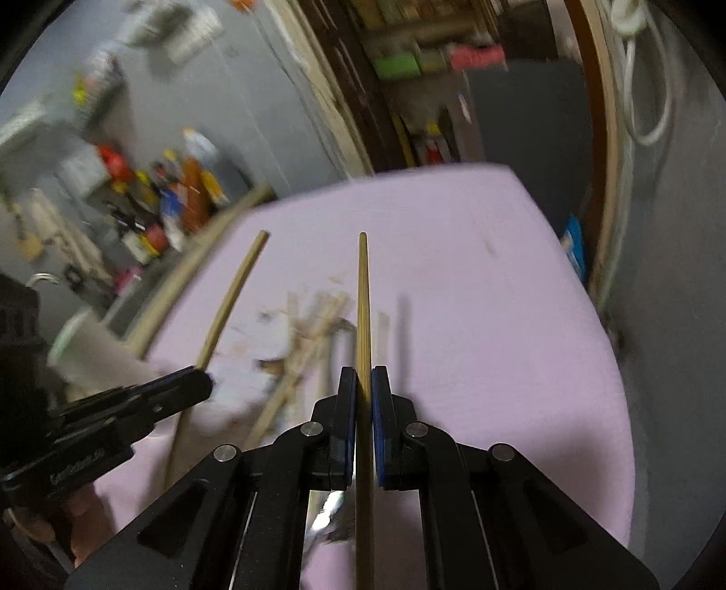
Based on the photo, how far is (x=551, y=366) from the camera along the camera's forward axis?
0.125m

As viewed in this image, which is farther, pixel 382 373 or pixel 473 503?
pixel 382 373

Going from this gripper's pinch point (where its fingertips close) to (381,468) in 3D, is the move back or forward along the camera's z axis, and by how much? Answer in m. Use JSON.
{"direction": "back", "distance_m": 0.060}

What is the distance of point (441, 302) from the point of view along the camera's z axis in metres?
0.190

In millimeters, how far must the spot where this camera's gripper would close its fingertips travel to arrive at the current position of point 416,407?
39

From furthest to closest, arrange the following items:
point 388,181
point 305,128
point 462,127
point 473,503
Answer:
point 462,127 > point 305,128 > point 388,181 > point 473,503

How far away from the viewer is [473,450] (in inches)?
2.76

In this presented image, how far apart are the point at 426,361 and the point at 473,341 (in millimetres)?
32

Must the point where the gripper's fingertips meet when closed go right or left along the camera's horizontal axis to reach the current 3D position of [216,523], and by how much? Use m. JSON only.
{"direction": "left", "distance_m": 0.033}

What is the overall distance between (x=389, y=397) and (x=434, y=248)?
16.6 cm

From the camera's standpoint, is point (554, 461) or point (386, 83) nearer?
point (554, 461)

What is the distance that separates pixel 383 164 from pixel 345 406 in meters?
0.959

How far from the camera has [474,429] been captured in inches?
4.85

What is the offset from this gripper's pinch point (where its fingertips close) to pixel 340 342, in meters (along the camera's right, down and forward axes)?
(-0.015, -0.008, 0.070)

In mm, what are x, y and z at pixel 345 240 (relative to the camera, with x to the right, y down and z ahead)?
(-16, -66, 290)

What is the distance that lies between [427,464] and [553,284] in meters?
0.158

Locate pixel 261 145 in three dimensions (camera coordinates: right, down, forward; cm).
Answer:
(-24.9, -39.8, 59.1)

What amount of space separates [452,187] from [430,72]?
1604 millimetres

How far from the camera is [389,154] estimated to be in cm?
113.3

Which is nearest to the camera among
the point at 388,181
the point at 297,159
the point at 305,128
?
the point at 388,181

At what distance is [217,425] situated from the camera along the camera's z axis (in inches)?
7.06

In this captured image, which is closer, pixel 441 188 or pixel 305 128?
pixel 441 188

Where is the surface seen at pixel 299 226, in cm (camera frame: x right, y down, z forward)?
(-8.1, -10.2, 35.6)

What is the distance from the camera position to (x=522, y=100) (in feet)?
2.061

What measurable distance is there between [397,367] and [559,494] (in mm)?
127

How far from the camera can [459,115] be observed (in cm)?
89.0

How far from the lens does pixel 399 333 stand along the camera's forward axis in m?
0.185
